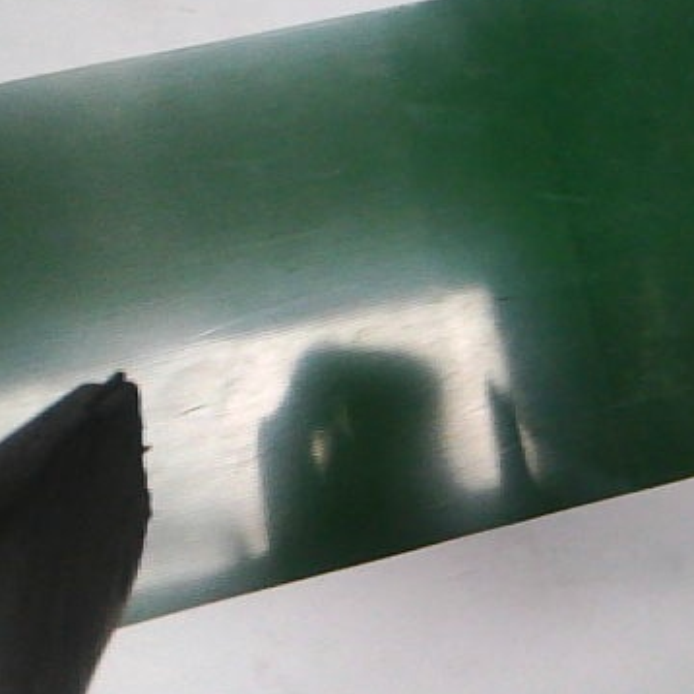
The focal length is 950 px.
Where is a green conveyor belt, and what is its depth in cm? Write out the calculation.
Position in the image: (425, 266)
Edges: (393, 11), (493, 525)
Size in pixels = √((493 − 393)² + (525 − 11)²) = 524 px
Actual size ≈ 14.7 cm
Distance = focal length × actual size / size in pixels = 950 × 14.7 / 524 = 26.7 cm
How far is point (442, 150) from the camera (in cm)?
27.0
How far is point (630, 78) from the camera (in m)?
0.273
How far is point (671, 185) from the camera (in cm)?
26.8
